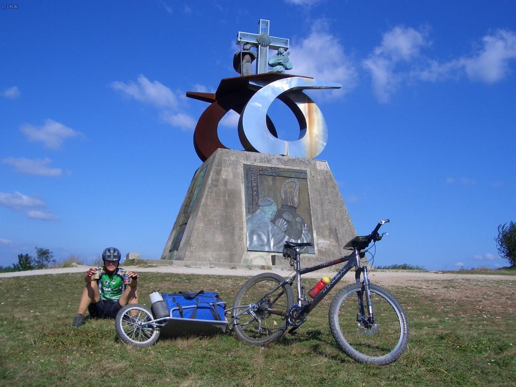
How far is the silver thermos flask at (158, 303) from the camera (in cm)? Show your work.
Edges: (153, 292), (162, 318)
Physical span ≈ 23.6 cm
Span in the image = √((162 - 153)² + (318 - 292)²) = 28 px
Focal length ≈ 480 px
Distance from the camera = focal length × physical span / span in the image = 480 × 23.6 / 28 = 404.6 cm
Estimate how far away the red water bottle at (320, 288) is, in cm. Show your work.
Edges: (309, 296), (329, 276)
Physical span ≈ 24.5 cm
Span in the image = √((329 - 309)² + (296 - 276)²) = 28 px
Distance from the camera = focal length × physical span / span in the image = 480 × 24.5 / 28 = 420.0 cm
